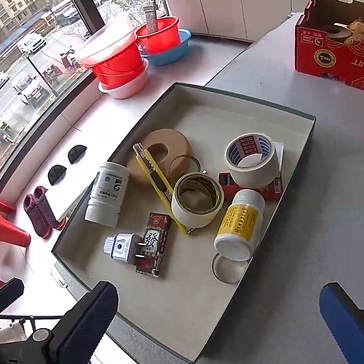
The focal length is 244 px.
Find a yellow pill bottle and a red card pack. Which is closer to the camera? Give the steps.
Yellow pill bottle: pixel (239, 223), depth ~ 20.1 cm
Red card pack: pixel (152, 243), depth ~ 24.5 cm
Comparison: 20.1 < 24.5
Answer: yellow pill bottle
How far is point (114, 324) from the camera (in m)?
0.231
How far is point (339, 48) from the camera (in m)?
0.260
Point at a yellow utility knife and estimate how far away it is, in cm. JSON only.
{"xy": [156, 180], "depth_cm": 25.8}
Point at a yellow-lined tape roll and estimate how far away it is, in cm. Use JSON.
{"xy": [197, 200], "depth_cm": 26.4}
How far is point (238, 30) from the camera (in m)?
1.146
